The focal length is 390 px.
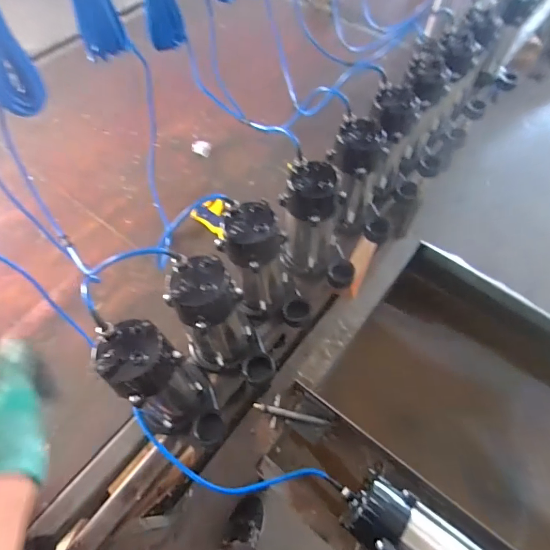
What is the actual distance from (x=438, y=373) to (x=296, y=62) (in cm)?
95.0

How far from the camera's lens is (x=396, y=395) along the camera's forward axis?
1.009m

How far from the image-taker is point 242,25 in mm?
1230

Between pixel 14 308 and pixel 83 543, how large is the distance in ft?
1.409

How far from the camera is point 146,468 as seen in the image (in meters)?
0.602

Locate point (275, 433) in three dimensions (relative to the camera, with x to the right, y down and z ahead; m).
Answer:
(0.001, 0.261, 0.632)

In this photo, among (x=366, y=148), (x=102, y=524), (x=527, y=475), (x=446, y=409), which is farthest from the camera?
(x=446, y=409)

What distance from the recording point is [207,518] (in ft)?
3.951

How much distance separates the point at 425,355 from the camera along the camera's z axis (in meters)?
0.965

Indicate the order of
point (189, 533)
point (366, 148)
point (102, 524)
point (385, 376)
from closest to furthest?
point (102, 524) → point (366, 148) → point (385, 376) → point (189, 533)

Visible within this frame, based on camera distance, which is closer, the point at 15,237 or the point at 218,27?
the point at 15,237

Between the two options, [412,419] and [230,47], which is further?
[230,47]

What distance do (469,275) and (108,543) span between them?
2.732 ft

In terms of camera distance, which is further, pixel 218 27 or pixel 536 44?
pixel 536 44

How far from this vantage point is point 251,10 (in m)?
1.203

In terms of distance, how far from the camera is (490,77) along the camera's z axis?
1.110m

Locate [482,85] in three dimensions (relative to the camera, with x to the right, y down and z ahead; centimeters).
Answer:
(60.0, -55.0, 111.7)

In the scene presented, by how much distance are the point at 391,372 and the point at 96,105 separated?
1.040 m

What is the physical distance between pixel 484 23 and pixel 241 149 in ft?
2.067

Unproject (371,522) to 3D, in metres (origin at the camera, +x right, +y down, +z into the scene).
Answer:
(0.126, 0.322, 0.502)

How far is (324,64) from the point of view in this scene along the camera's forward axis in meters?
1.104

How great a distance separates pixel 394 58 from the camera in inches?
45.49

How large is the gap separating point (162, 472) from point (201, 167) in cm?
66.6
